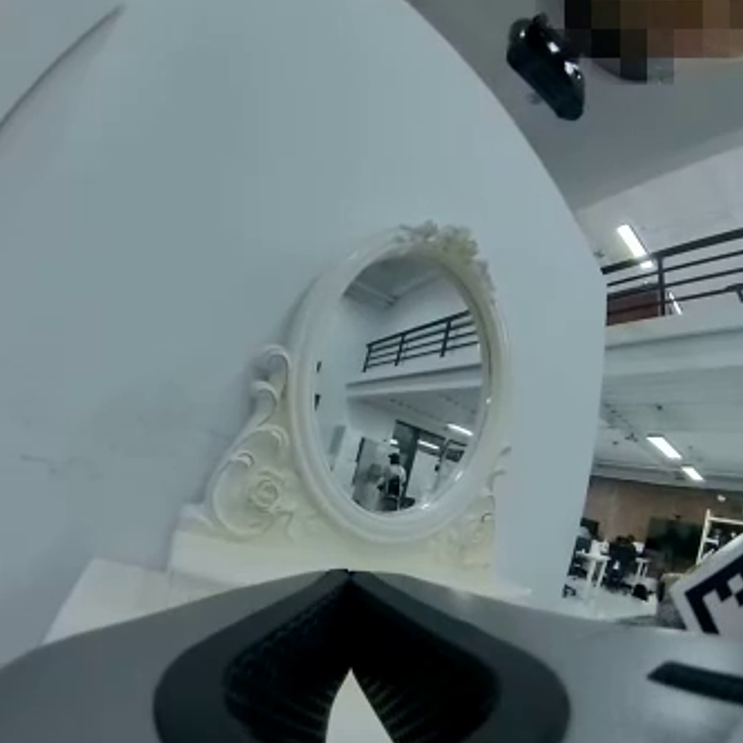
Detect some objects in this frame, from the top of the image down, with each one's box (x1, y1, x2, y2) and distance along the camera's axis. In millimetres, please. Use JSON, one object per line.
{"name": "white oval mirror", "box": [290, 223, 509, 540], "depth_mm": 713}
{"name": "black metal railing", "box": [364, 310, 477, 373], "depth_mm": 764}

